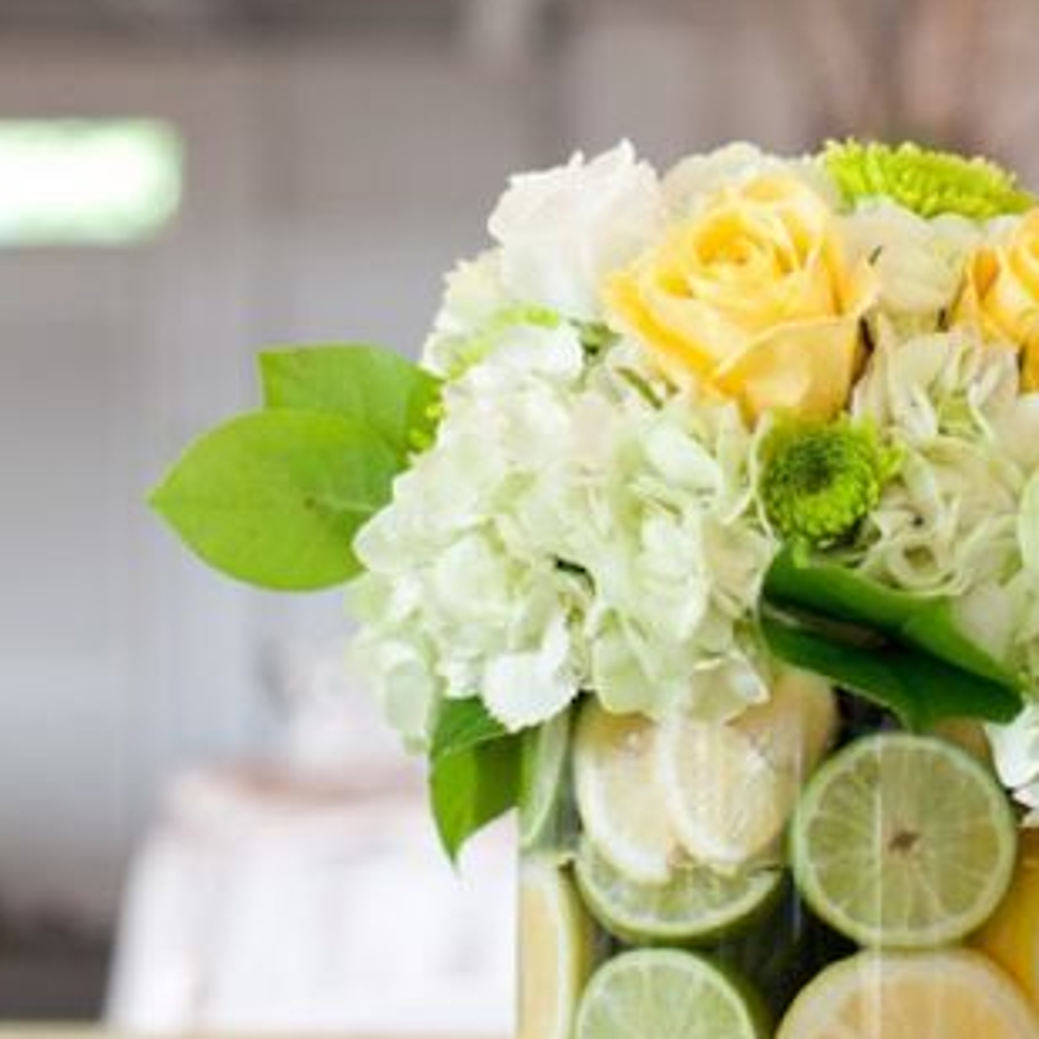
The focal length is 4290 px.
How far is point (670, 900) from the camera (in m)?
1.258
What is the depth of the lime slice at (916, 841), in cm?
124.5
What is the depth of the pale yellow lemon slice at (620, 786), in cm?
127.1
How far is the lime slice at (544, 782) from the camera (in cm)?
130.1
